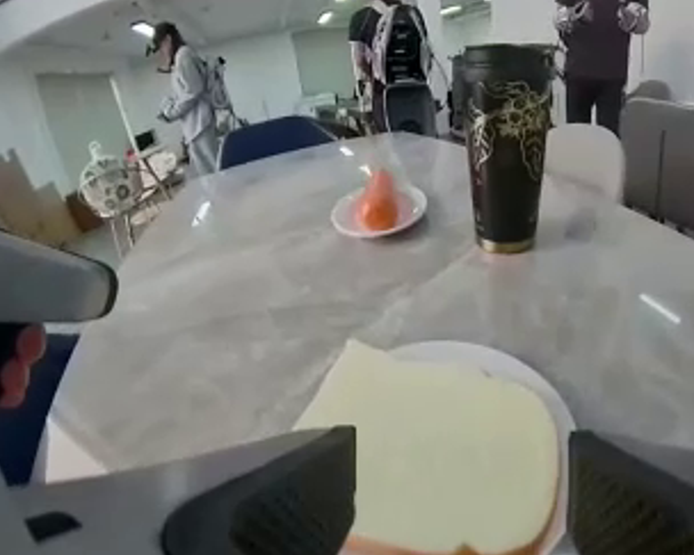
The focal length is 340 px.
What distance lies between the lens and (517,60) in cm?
22.5

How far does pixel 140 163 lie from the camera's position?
2.310 m

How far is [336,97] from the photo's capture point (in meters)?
5.871

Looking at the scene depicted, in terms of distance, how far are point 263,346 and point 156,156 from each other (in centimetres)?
323.1

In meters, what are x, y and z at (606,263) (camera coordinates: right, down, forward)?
(0.245, -0.013, 0.268)

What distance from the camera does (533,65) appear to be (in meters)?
0.224

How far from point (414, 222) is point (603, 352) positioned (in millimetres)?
281

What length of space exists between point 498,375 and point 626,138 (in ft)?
3.880

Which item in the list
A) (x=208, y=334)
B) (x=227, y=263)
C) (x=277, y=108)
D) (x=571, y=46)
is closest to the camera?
(x=208, y=334)

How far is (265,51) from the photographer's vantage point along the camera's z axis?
5.410 m

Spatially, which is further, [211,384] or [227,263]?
[227,263]

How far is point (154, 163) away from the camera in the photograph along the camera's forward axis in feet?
9.383

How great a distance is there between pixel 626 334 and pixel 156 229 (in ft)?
2.352

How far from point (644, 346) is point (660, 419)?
0.210 ft

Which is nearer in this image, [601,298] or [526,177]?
[601,298]

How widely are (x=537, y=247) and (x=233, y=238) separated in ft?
1.328

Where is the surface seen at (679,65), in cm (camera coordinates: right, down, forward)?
(229.2, -161.9, 149.2)

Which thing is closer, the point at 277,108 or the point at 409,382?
the point at 409,382

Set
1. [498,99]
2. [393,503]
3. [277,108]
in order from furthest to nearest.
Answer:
[277,108] > [498,99] > [393,503]

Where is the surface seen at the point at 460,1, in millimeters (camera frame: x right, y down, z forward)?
(1366, -4019, 3988)

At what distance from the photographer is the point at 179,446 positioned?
0.748 ft

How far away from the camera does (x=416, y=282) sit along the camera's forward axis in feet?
1.049

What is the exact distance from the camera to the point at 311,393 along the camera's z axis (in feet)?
0.785
